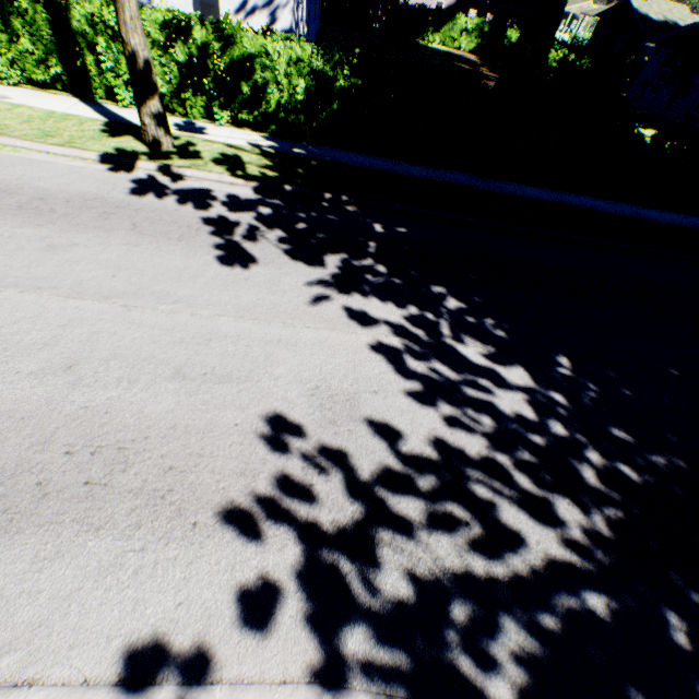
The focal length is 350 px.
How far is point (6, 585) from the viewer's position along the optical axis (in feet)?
9.54

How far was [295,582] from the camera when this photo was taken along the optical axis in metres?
3.27

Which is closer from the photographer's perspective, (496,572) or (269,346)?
(496,572)

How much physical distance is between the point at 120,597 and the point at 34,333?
3522 mm

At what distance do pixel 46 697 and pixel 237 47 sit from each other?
39.7 feet

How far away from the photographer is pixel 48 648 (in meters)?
2.72

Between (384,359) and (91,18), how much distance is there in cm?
1099

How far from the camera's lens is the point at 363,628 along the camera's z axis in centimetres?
312

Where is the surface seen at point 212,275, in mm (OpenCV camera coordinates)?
(-2310, -1243, 5891)

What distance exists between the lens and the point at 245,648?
291cm

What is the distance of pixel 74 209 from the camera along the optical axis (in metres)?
6.45

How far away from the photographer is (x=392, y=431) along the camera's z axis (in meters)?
4.50

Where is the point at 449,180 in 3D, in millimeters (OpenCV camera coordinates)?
(2969, -5013, 10383)

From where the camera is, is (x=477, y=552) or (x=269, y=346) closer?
(x=477, y=552)

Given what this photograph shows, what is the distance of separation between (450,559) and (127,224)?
7.36 metres

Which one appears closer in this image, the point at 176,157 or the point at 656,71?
the point at 176,157

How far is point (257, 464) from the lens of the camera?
3.93 meters

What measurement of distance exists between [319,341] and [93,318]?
10.4 ft

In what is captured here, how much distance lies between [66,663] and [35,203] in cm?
718

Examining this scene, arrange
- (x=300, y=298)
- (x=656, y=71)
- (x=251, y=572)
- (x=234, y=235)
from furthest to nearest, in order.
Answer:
(x=656, y=71), (x=234, y=235), (x=300, y=298), (x=251, y=572)

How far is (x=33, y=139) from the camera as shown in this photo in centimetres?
768

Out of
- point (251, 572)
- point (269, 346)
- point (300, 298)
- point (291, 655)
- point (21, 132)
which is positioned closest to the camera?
point (291, 655)

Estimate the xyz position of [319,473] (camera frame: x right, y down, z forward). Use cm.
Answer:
(-34, 141, 399)
